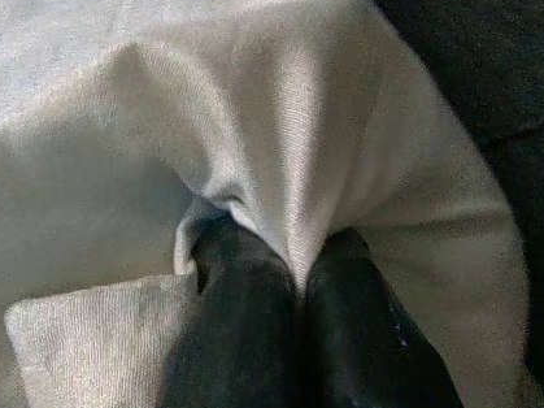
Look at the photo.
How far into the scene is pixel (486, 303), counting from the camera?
11.4 cm
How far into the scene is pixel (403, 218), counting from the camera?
10.6 cm
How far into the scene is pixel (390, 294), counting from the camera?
7.1 cm
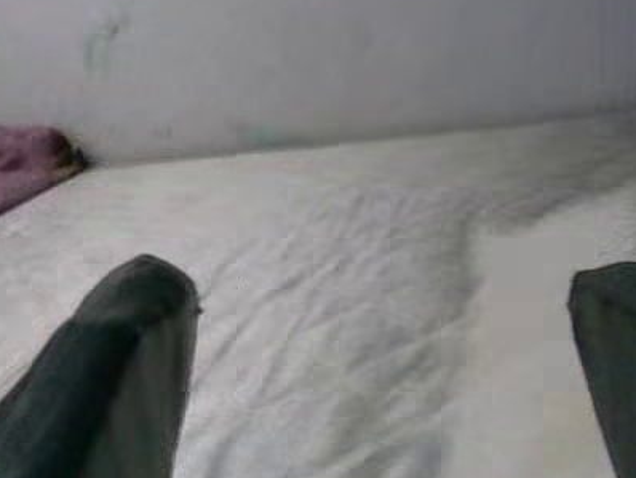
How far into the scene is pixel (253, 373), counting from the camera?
61.7 cm
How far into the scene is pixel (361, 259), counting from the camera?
82.2 cm
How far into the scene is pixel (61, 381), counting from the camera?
6.6 cm
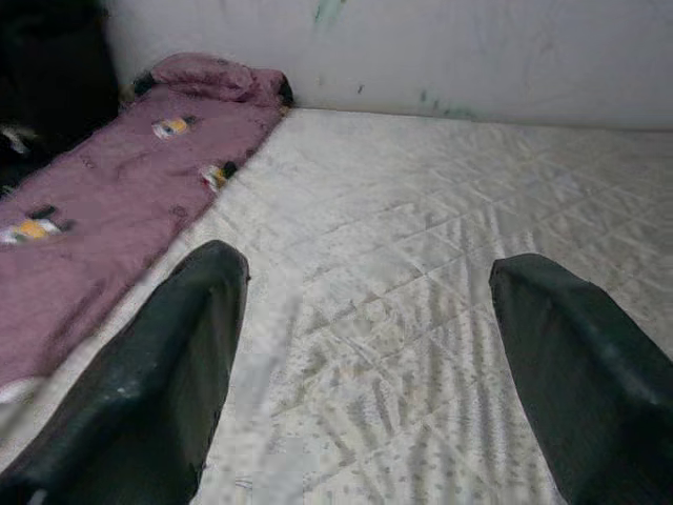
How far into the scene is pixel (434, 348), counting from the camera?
59.1 cm
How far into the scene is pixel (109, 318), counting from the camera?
63.8 cm
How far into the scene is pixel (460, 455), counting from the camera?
47.2 cm
